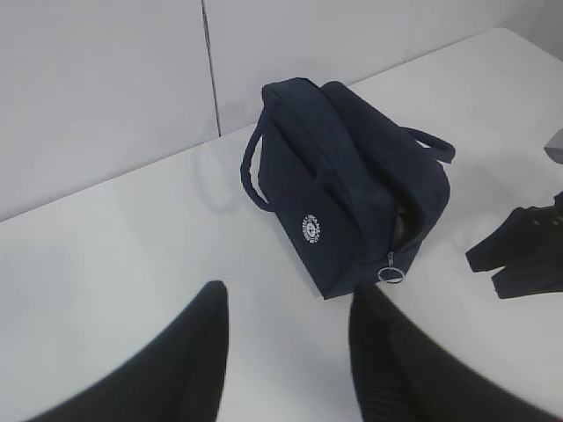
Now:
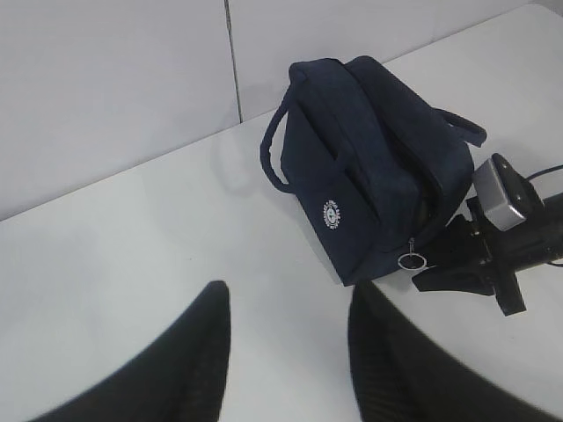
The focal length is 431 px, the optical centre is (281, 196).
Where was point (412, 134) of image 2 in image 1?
[388, 152]
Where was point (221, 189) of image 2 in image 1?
[200, 204]
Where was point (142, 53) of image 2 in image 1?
[122, 69]
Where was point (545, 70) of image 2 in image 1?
[512, 90]
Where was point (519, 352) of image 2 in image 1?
[493, 362]
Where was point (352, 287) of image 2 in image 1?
[331, 300]
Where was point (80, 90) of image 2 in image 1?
[59, 105]
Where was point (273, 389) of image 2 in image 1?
[253, 405]
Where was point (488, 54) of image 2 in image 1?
[458, 75]
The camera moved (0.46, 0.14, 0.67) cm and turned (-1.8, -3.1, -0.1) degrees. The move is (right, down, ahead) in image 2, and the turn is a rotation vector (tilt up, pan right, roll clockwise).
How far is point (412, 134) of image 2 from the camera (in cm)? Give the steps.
In image 1: (388, 152)
Lens distortion: small
Without the rotation = (388, 152) rotated by (1.8, 3.1, 0.1) degrees = (414, 138)
Shift in y = 138 - 134 = 4 px, too small to triangulate
Estimated depth ~ 41.3 cm
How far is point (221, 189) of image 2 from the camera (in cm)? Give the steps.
In image 1: (200, 204)
Lens distortion: small
Without the rotation = (200, 204) rotated by (1.8, 3.1, 0.1) degrees = (224, 190)
Shift in x = 224 - 221 = 3 px, too small to triangulate
Estimated depth ~ 60.0 cm
